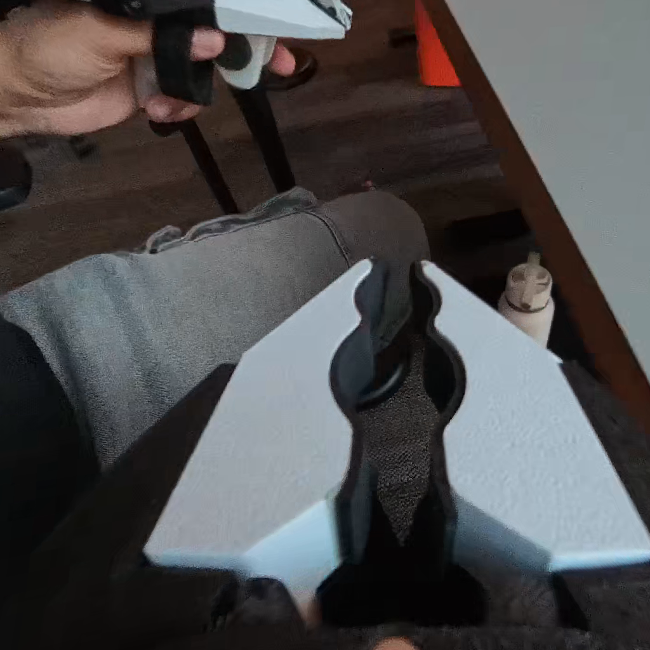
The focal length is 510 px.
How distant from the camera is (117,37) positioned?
0.287m

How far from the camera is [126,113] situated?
350mm

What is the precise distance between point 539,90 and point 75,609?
0.249 meters

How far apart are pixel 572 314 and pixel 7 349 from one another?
0.809 feet

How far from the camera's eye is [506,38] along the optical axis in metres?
0.256

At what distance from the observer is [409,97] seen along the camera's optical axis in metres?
1.578

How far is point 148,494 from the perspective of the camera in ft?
0.252

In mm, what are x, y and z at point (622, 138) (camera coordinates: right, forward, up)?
(124, 192, 77)

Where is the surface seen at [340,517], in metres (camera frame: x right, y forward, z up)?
(0.003, 0.071, -0.026)

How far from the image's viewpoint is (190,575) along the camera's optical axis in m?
0.066

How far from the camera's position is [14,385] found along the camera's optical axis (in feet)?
0.837

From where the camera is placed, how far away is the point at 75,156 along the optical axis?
69.24 inches

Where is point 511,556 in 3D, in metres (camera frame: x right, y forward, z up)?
(0.025, 0.063, -0.030)

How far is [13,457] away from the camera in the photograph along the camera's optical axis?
0.233 metres
